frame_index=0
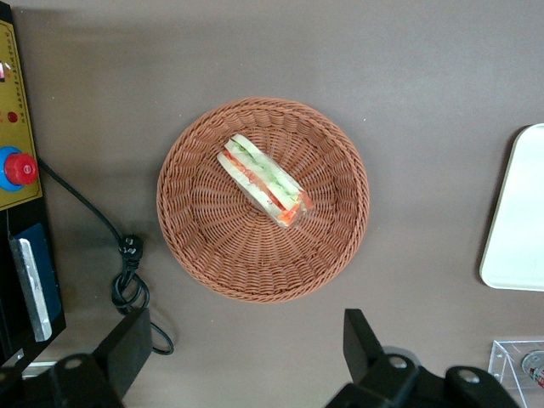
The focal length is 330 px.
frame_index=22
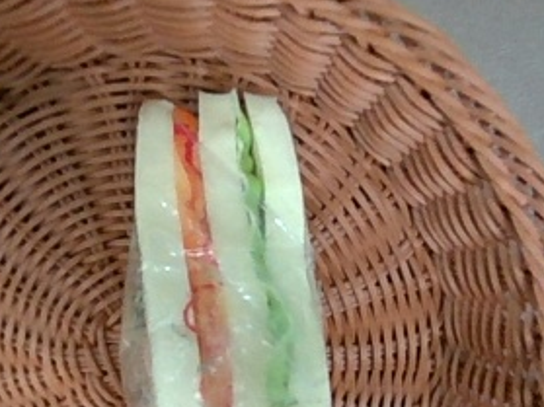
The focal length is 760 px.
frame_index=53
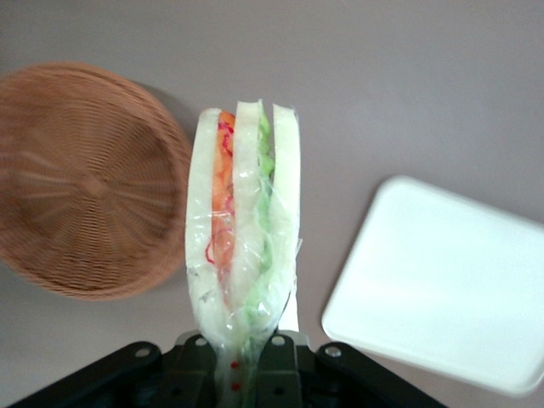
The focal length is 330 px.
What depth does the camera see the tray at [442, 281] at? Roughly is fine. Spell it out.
Nineteen inches

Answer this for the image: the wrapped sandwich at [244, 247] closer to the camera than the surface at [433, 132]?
Yes

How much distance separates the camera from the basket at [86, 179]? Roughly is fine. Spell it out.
Seventeen inches

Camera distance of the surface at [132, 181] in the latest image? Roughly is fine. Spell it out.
Seventeen inches

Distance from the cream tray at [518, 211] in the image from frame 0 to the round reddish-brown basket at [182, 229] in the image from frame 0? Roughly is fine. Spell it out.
Twenty inches

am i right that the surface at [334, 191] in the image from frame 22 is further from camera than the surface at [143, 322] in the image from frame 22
Yes

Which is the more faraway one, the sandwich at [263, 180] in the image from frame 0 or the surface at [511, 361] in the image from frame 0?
The surface at [511, 361] in the image from frame 0

